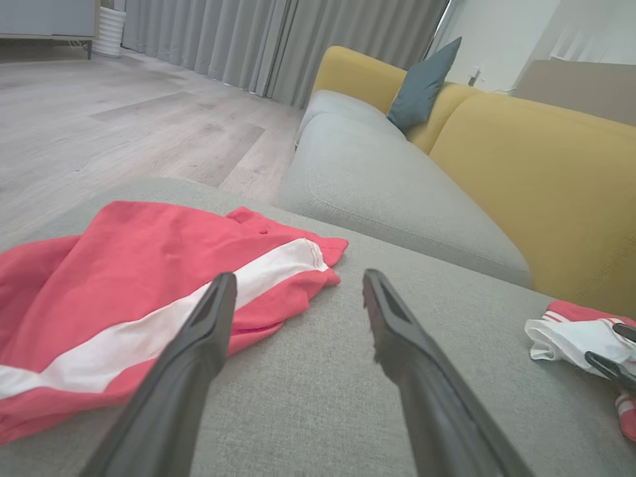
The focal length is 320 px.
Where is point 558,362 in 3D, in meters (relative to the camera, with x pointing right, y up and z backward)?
(0.251, -0.129, -0.339)

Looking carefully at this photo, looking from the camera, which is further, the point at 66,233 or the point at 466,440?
the point at 66,233

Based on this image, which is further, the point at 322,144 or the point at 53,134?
the point at 53,134

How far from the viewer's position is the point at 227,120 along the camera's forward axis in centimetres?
219.2

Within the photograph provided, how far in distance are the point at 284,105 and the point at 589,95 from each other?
2.747 meters

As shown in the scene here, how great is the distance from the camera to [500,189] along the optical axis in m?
1.005

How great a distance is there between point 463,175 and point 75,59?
2.775m

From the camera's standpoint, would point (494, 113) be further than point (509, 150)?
Yes

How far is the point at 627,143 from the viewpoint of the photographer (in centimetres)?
69.1

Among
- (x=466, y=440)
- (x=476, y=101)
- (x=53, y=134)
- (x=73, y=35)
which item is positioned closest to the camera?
(x=466, y=440)

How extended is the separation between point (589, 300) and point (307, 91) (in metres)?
3.385

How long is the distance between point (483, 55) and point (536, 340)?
2.344 m

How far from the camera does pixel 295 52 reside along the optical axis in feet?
10.994

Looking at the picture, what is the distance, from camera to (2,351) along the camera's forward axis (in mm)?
144

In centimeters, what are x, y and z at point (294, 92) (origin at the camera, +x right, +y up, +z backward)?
(-25.5, 156.6, -351.5)

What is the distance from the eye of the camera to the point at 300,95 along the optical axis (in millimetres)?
3528

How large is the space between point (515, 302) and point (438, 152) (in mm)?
1222

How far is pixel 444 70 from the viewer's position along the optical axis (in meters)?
1.749

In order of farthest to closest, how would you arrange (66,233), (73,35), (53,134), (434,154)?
1. (73,35)
2. (434,154)
3. (53,134)
4. (66,233)

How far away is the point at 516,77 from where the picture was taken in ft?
5.543

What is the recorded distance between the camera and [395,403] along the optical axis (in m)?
0.229

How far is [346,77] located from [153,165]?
1.959m

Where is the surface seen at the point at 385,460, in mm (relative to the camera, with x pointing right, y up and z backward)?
(42, -137, -194)
